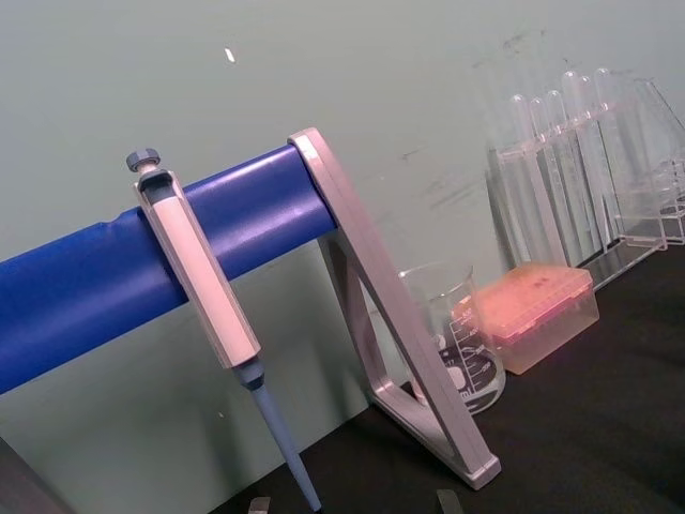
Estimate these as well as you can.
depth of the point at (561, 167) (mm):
526
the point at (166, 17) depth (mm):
385
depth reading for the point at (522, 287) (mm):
458
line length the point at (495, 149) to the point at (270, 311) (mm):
344
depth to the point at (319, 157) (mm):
290
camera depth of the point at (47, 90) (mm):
353
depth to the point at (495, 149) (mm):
535
